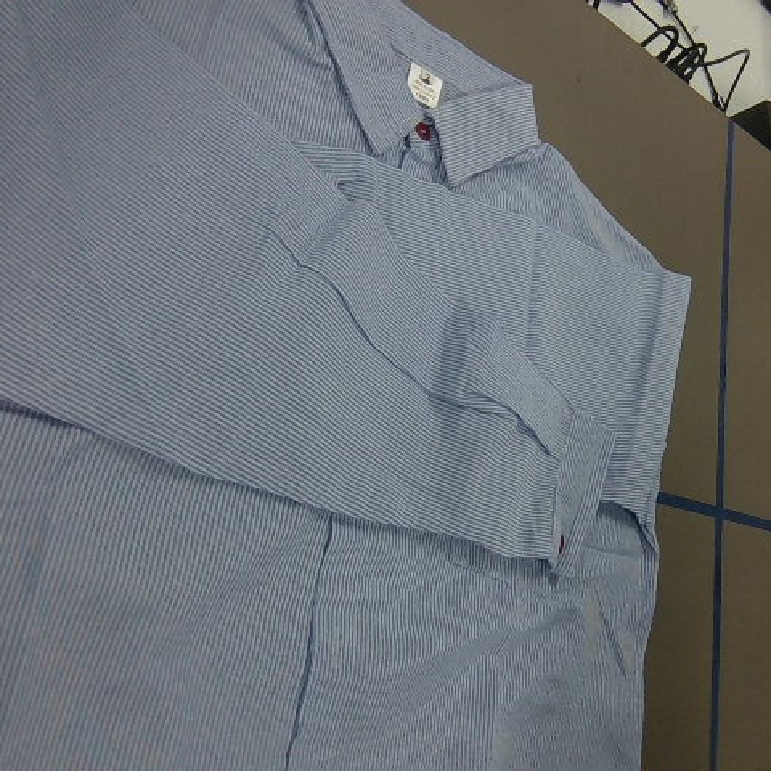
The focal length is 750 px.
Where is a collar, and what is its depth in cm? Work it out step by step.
Position in the image: (485, 116)
Edges: (323, 36), (511, 157)
Apparent span = sqrt((511 - 323)^2 + (157 - 36)^2) = 224 px
Physical span ≈ 15.0 cm
Distance = focal length * physical span / apparent span = 750 * 15.0 / 224 = 50.2 cm
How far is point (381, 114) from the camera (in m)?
0.474
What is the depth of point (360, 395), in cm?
43.4
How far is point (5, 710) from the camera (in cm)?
30.7
